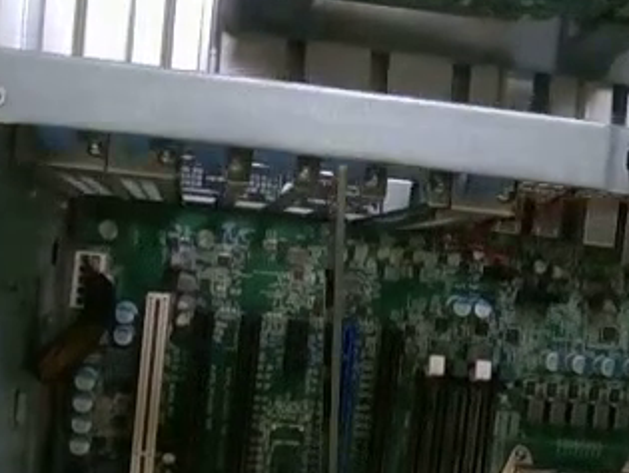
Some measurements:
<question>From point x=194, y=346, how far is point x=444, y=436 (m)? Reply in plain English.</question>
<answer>The 3D distance between point x=194, y=346 and point x=444, y=436 comes to 0.119 metres.</answer>
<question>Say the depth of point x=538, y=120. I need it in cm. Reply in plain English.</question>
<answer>Point x=538, y=120 has a depth from the camera of 20.4 centimetres.</answer>
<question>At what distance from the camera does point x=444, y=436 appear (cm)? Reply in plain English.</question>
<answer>From the viewpoint of this photo, point x=444, y=436 is 35.1 centimetres away.</answer>
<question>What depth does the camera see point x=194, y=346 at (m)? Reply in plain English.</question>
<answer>The distance between the lens and point x=194, y=346 is 0.336 metres.</answer>
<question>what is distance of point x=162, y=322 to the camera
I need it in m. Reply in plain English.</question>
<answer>The z-distance from the camera to point x=162, y=322 is 0.324 metres.</answer>
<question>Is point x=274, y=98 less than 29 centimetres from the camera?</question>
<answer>Yes</answer>
